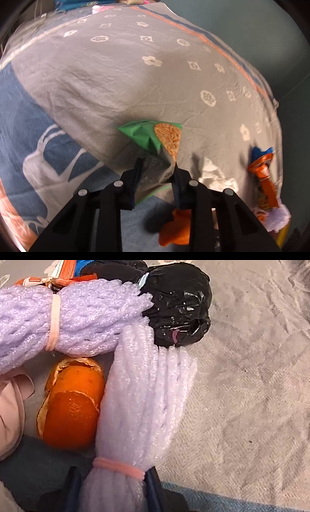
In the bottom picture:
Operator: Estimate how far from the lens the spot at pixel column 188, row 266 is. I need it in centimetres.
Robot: It's about 16.0 centimetres away.
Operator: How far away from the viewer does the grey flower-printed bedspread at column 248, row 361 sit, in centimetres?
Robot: Looks like 15.1 centimetres.
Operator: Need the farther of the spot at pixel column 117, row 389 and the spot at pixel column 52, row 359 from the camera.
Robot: The spot at pixel column 52, row 359, by depth.
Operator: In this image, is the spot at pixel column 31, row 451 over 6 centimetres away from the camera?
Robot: Yes
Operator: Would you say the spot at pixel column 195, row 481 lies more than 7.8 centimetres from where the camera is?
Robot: Yes
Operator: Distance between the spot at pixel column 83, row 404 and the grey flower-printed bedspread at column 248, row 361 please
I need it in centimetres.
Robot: Estimated: 10.7 centimetres.
